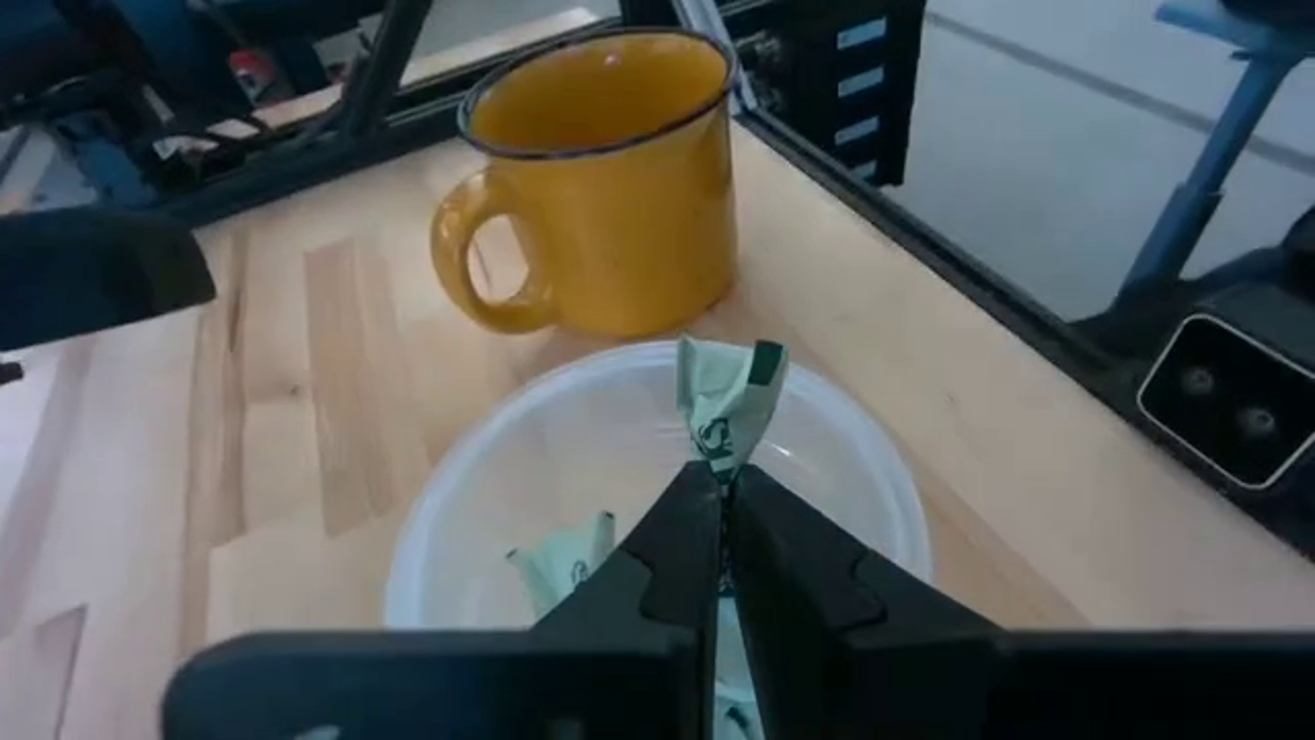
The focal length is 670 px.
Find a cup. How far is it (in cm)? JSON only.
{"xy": [607, 175], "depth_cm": 23.4}
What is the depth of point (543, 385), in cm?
16.3
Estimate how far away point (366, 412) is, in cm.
29.1
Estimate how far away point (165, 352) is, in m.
0.343
